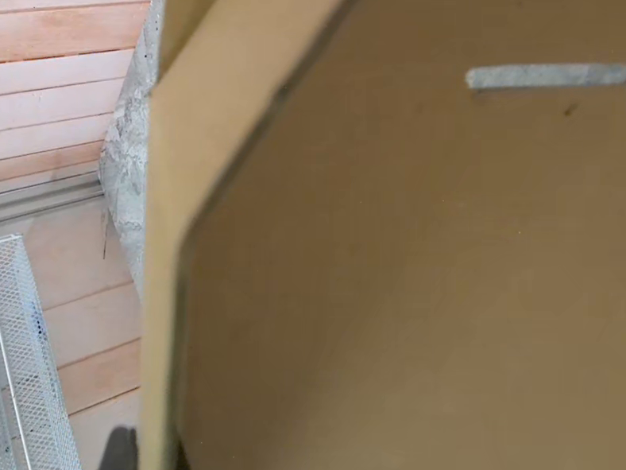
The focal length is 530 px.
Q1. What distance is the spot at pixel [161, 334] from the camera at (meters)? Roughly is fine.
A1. 0.07 m

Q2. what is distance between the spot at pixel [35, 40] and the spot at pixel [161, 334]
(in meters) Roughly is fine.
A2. 0.48 m

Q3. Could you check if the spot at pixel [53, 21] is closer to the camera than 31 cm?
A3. no

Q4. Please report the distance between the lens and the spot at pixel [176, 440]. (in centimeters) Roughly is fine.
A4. 7 cm

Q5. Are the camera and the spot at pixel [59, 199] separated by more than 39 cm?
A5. yes

